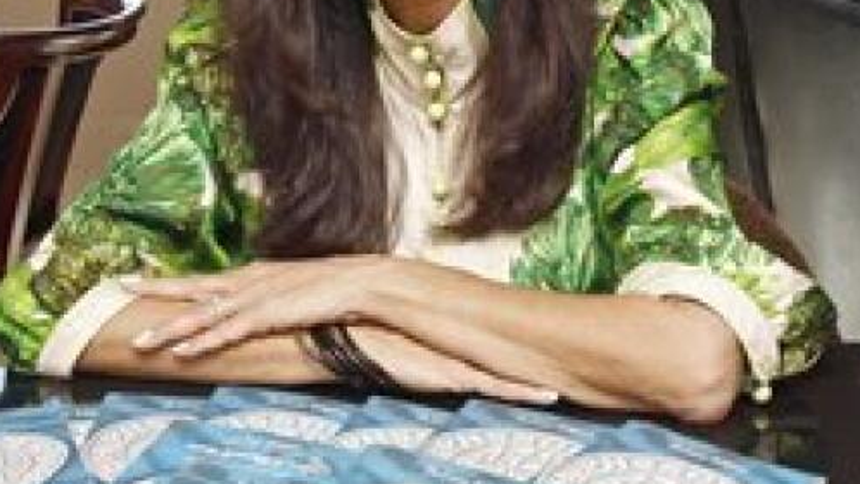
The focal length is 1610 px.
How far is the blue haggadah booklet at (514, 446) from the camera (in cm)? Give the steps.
Opposite edges: (439, 431), (582, 451)
Real span ≈ 9.2 cm
Span in the image = √((582 − 439)² + (451 − 431)²) = 144 px
Distance = focal length × real span / span in the image = 1610 × 9.2 / 144 = 102.9 cm
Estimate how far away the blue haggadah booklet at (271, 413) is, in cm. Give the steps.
Opposite edges: (207, 404), (350, 424)
Real span ≈ 9.6 cm
Span in the image = √((350 − 207)² + (424 − 404)²) = 144 px
Distance = focal length × real span / span in the image = 1610 × 9.6 / 144 = 107.3 cm
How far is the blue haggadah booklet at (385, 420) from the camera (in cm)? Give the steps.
Opposite edges: (348, 418), (447, 420)
Real span ≈ 6.4 cm
Span in the image = √((447 − 348)² + (420 − 418)²) = 99 px
Distance = focal length × real span / span in the image = 1610 × 6.4 / 99 = 104.1 cm
